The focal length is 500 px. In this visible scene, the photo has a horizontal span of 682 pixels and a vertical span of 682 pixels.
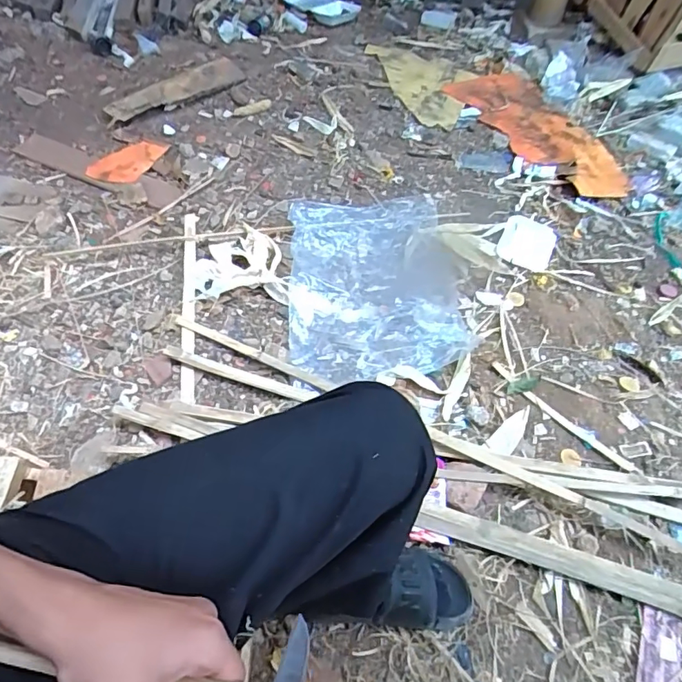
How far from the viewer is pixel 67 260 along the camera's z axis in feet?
3.65

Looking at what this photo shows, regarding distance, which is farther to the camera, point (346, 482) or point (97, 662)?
point (346, 482)

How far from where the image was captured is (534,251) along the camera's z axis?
3.842ft

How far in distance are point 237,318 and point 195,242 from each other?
0.772 feet

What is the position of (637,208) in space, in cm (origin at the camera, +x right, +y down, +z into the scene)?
(76.1, -34.1, 129.6)

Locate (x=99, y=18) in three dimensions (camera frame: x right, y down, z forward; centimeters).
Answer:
(-80.4, -107.0, 167.6)

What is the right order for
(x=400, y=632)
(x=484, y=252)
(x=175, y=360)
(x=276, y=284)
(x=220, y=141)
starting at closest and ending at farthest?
1. (x=400, y=632)
2. (x=175, y=360)
3. (x=276, y=284)
4. (x=484, y=252)
5. (x=220, y=141)

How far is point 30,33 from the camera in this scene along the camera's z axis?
5.303ft

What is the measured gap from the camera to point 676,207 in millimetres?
1282

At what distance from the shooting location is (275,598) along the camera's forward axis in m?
0.36

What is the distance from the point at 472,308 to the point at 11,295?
969 millimetres

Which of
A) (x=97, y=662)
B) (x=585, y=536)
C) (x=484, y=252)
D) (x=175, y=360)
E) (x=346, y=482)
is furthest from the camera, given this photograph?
(x=484, y=252)

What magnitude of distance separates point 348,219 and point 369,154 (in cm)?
28.3

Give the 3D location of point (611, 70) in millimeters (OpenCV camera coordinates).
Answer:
(791, -791, 1476)

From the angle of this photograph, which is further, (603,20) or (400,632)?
(603,20)

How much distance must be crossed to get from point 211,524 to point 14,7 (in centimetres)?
200.0

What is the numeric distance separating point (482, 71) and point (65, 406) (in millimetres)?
1540

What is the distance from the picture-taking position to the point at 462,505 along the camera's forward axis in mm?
806

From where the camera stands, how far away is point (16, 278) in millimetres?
1087

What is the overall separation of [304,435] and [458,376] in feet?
2.11

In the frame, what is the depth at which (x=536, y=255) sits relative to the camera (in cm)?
116.2

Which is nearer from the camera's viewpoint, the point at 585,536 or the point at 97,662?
the point at 97,662

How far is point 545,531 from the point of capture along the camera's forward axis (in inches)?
31.87
